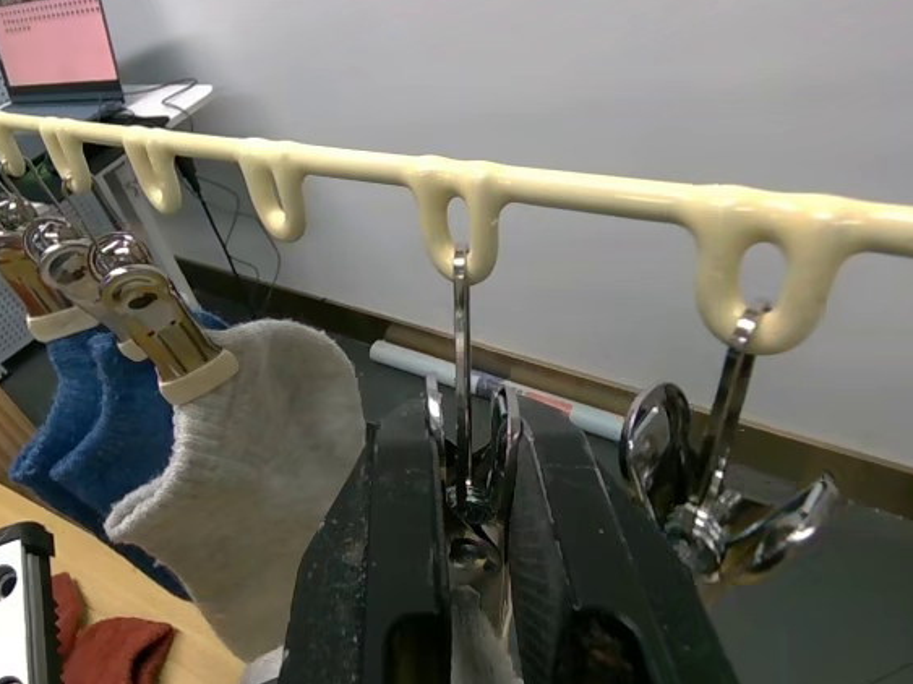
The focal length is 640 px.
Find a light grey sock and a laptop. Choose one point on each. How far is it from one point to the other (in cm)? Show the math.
Light grey sock: pixel (268, 444), depth ≈ 15.5 cm
Laptop: pixel (41, 7), depth ≈ 106.2 cm
Difference in the image plane ≈ 84.6 cm
Depth difference = 106.2 − 15.5 = 90.7 cm
Distance = √(difference in the image plane² + depth difference²) = √(84.6² + 90.7²) = 124.0 cm
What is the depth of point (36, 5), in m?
1.07
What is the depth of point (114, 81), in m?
1.04
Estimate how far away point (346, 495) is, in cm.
7.6
